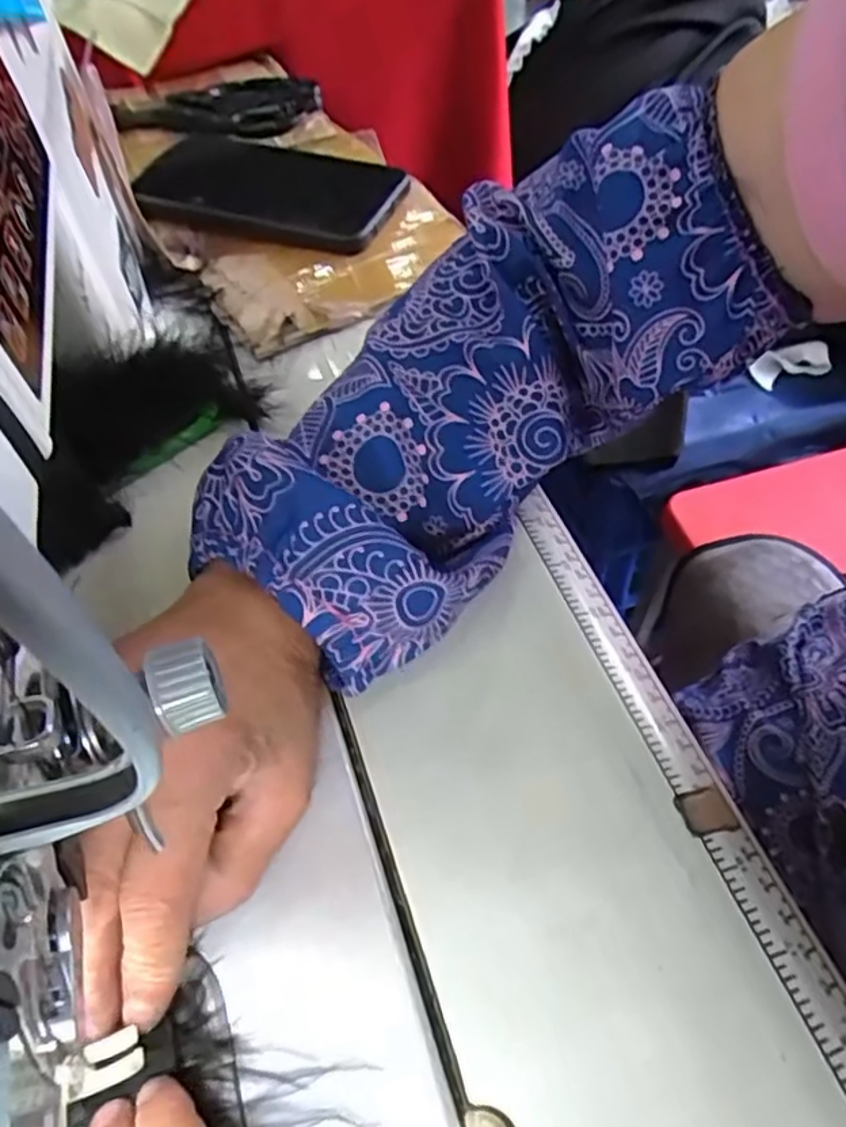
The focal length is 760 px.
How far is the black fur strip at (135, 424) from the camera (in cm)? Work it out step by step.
Opposite edges: (48, 559), (263, 389)
Physical size across the line of sight ≈ 12.1 cm
Apparent size = √((263 − 48)² + (559 − 389)²) = 274 px
Distance from the camera = focal length × physical size ÷ apparent size = 760 × 12.1 ÷ 274 = 33.6 cm
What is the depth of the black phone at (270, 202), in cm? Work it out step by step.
Opposite edges: (142, 170), (391, 214)
Physical size across the line of sight ≈ 15.5 cm
Apparent size = √((391 − 142)² + (214 − 170)²) = 253 px
Distance from the camera = focal length × physical size ÷ apparent size = 760 × 15.5 ÷ 253 = 46.6 cm
